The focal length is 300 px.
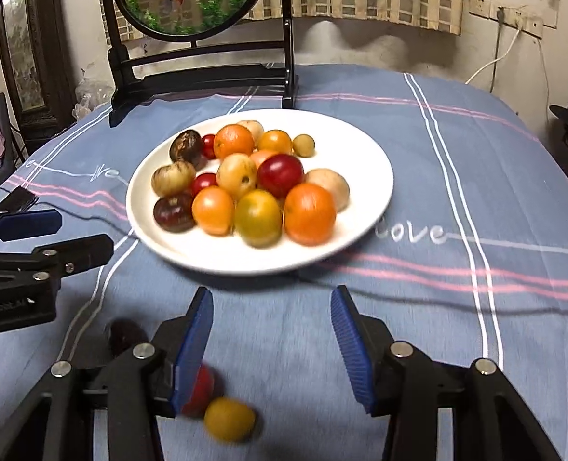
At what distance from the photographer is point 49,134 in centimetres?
123.4

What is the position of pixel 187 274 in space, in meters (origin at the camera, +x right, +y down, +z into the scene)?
(-0.077, 0.036, 0.228)

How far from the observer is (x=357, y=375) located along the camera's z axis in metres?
0.083

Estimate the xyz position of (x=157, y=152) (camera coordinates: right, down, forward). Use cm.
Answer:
(-14.4, -8.8, 30.9)

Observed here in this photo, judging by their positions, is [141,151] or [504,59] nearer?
[141,151]

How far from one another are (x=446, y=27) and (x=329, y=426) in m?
1.045

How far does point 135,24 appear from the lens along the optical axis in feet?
1.308

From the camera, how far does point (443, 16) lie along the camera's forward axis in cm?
65.4

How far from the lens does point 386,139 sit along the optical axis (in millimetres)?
346

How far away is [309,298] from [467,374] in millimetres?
144

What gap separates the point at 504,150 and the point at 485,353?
30.1 centimetres

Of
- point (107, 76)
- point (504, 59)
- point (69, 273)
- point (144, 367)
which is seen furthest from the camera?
point (107, 76)

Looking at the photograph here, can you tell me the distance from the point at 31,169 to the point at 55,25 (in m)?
1.278

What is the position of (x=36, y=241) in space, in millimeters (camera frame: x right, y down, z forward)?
(-290, 16, 260)

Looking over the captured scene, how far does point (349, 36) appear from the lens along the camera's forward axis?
2.936 ft

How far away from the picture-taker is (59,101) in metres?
1.122

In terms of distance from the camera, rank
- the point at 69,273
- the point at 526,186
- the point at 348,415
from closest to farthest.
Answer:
the point at 69,273 < the point at 348,415 < the point at 526,186

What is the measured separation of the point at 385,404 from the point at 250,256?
17.6cm

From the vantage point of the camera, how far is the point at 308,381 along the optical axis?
165 mm

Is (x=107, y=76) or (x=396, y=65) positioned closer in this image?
(x=396, y=65)

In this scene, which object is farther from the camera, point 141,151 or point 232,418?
point 141,151

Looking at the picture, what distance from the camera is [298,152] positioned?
323 millimetres

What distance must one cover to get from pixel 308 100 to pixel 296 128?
13.9 cm
